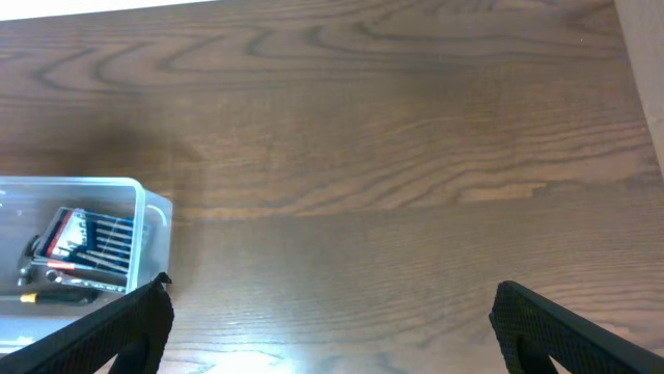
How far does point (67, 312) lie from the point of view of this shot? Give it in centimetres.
44.8
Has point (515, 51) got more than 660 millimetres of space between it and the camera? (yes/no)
no
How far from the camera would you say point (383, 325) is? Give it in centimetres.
42.8
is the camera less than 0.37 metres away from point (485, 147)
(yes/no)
no
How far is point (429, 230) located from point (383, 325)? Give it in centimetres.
13.7
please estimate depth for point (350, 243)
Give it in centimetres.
45.0
